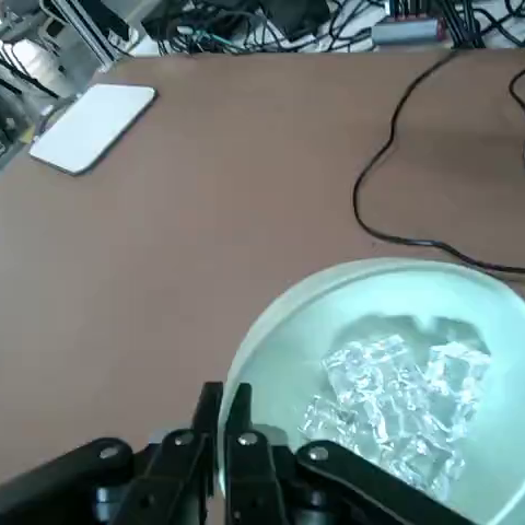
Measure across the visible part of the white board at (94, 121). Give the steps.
True size ≈ 24.3 cm
Endpoints: (52, 164), (131, 86)
Size in the image = √((131 − 52)² + (164 − 86)²) = 111 px
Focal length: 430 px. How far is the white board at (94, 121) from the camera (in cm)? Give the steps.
Depth = focal length × true size / size in the image = 430 × 24.3 / 111 = 94.1 cm
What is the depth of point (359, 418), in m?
0.181
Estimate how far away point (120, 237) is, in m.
0.623
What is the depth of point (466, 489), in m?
0.160
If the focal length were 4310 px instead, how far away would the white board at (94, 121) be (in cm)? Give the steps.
Depth = focal length × true size / size in the image = 4310 × 24.3 / 111 = 943.5 cm
